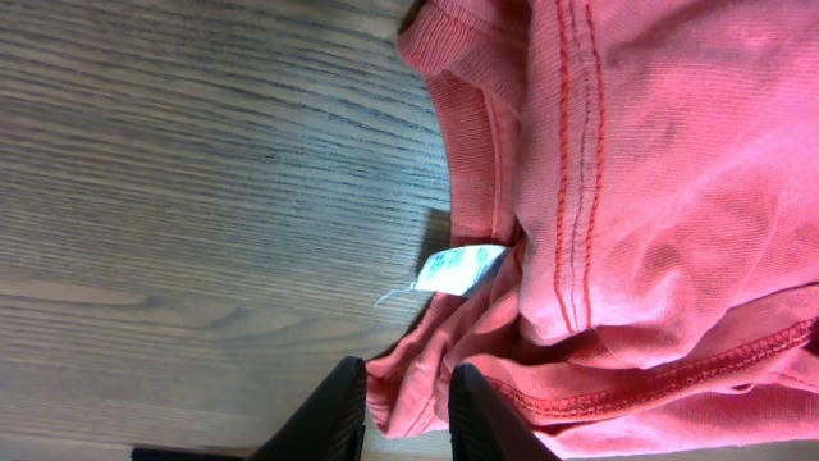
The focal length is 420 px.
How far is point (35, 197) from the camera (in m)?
0.144
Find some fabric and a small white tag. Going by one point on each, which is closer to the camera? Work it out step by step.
Fabric: pixel (627, 108), depth: about 9.3 cm
Small white tag: pixel (462, 266), depth: about 15.6 cm
Depths: 9.3 < 15.6
Answer: fabric
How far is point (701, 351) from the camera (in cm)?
14.1
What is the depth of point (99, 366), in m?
0.229
